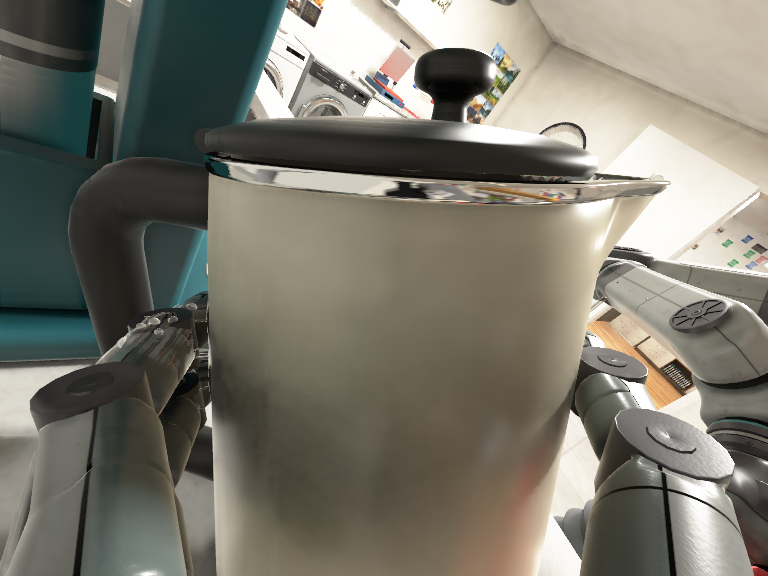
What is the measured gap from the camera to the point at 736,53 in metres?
2.169

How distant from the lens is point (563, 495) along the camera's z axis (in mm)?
1826

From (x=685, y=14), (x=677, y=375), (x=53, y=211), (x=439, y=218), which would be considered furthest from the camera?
(x=677, y=375)

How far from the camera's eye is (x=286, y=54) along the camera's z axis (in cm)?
247.7

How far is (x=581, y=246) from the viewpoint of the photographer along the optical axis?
0.242 ft

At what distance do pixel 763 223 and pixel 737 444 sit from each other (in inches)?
266.47

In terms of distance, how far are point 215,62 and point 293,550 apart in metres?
0.174

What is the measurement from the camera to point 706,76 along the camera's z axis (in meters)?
2.601

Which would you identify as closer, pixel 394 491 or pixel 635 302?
pixel 394 491

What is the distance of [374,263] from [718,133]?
434.6cm

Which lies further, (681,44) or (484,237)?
(681,44)

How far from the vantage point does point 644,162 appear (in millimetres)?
3112

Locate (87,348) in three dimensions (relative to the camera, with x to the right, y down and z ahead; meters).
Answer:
(-0.173, 0.035, 0.193)

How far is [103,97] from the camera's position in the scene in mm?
195

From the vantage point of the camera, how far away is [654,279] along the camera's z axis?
0.417 m

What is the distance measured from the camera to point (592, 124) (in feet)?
12.056

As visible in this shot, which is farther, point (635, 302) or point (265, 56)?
point (635, 302)

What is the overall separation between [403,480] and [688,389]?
703.9 cm

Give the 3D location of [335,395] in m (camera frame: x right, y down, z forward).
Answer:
(-0.010, 0.023, 0.070)

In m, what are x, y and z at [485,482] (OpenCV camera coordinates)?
(0.025, 0.047, 0.080)

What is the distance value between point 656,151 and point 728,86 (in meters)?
0.609

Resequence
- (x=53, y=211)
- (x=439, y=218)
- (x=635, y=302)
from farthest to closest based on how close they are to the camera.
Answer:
(x=635, y=302) → (x=53, y=211) → (x=439, y=218)

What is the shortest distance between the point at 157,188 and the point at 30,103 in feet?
0.271
